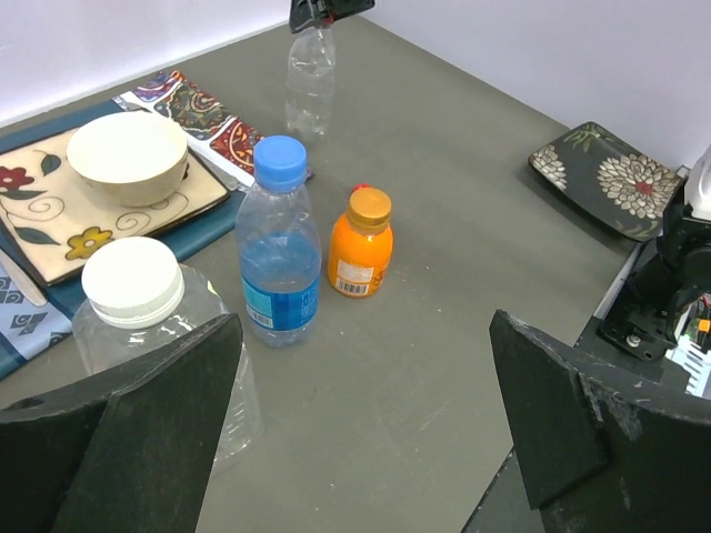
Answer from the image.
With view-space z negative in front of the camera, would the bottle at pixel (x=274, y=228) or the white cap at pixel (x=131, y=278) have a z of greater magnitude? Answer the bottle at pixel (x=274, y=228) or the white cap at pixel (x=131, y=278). the bottle
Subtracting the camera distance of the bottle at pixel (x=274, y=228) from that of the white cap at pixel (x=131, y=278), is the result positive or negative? negative
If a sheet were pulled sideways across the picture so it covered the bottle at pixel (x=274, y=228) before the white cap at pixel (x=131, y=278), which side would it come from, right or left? right
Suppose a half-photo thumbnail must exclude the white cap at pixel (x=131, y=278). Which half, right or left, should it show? right
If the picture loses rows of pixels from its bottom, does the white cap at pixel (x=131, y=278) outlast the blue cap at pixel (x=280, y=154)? no
